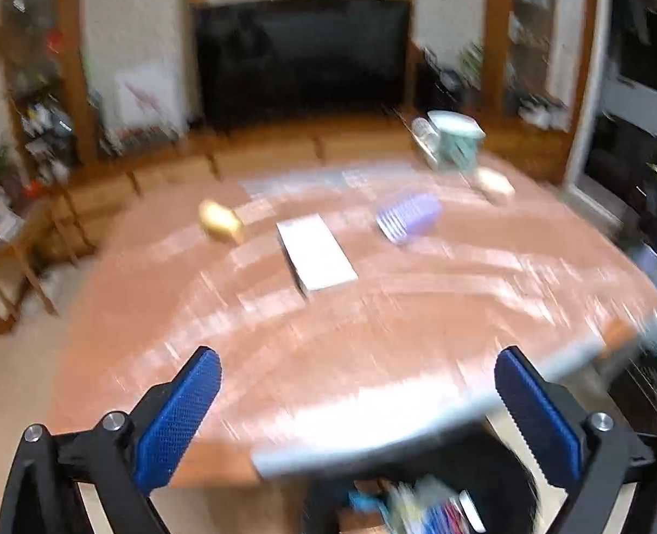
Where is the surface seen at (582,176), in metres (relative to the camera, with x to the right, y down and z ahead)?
(2.411, -0.868, 2.423)

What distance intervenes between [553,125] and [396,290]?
2612 millimetres

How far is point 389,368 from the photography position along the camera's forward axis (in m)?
0.24

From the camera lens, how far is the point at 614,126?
225.8 cm

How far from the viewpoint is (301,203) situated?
442 mm

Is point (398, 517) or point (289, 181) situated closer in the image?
point (398, 517)

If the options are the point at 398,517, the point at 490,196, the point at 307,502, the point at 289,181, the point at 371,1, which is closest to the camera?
the point at 307,502

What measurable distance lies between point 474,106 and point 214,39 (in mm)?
1897

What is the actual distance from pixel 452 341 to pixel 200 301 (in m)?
0.23

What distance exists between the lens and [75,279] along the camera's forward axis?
1.57m

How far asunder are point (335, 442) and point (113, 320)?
0.25m

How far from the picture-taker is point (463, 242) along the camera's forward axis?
0.36 meters

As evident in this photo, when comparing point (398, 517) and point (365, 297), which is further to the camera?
point (398, 517)

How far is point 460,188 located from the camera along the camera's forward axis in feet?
1.54

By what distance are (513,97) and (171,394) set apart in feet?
9.31

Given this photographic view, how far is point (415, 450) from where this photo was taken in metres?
0.20

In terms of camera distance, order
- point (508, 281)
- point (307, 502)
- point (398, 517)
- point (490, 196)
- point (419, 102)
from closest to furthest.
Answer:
point (307, 502) < point (508, 281) < point (398, 517) < point (490, 196) < point (419, 102)

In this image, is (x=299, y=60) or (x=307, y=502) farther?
(x=299, y=60)

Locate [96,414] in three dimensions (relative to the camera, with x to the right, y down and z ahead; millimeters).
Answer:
(-190, 119, 202)

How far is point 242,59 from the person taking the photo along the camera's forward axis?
1.50 metres

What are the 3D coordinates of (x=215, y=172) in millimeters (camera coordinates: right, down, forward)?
(-615, -503, 1671)

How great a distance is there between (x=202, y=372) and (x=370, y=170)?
47.3 centimetres

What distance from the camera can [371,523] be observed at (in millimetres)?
320
